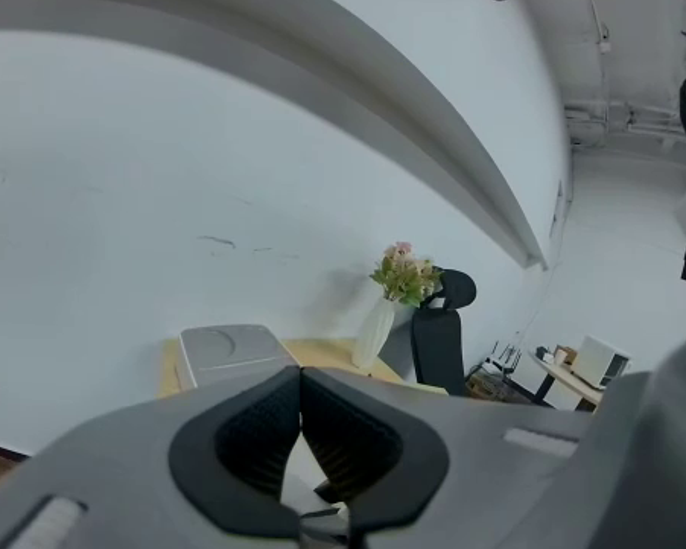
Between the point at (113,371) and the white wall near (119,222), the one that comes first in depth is the white wall near (119,222).
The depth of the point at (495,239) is 1.399 m.
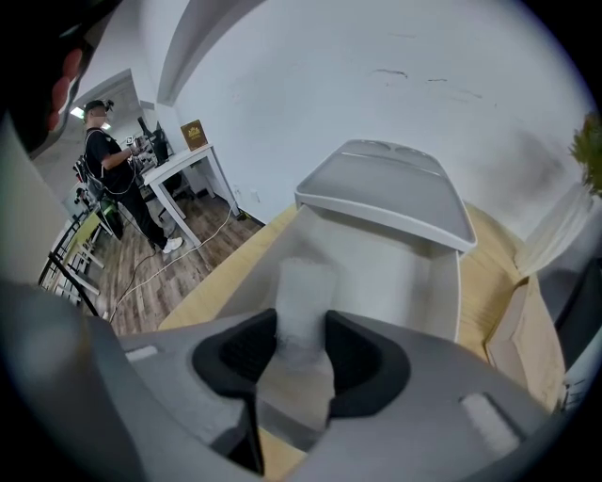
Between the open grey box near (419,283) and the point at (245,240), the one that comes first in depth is the open grey box near (419,283).
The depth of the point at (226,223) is 1.325 m.
